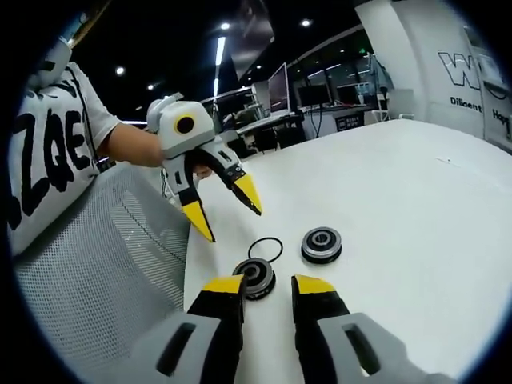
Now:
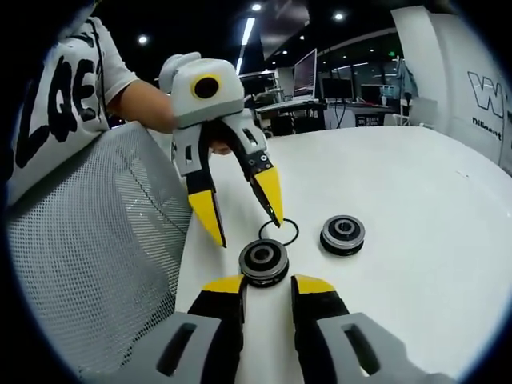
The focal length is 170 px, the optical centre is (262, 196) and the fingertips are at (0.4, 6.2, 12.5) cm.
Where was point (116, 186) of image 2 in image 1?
[115, 224]
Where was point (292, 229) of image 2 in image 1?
[277, 245]
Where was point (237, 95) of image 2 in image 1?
[209, 127]
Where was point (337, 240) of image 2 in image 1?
[315, 251]
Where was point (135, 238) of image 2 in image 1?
[138, 267]
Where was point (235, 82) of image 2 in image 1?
[206, 117]
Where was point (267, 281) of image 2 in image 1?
[258, 293]
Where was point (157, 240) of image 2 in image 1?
[158, 267]
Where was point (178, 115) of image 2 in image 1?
[165, 149]
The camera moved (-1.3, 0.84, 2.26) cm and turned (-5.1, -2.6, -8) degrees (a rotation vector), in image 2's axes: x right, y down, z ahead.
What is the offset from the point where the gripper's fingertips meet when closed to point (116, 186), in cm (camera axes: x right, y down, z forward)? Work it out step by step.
Match in image 1: (115, 224)
Lens distortion: too large to triangulate
Depth ~ 15.2 cm
Right of the camera ~ -18.1 cm
Down from the camera ~ -1.2 cm
Offset = (right, down, depth) - fingertips = (-18.1, -1.2, 15.2) - (0.4, 6.2, 12.5) = (-18.5, -7.4, 2.7) cm
If I closed now, would that point be between the fingertips? no
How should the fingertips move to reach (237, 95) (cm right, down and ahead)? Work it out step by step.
Match in image 1: (209, 127)
Lens distortion: too large to triangulate
Depth ~ 14.7 cm
Right of the camera ~ -2.5 cm
Down from the camera ~ -10.1 cm
Offset = (right, down, depth) - fingertips = (-2.5, -10.1, 14.7) - (0.4, 6.2, 12.5) = (-2.9, -16.3, 2.2) cm
If I closed now, would that point be between the fingertips? no
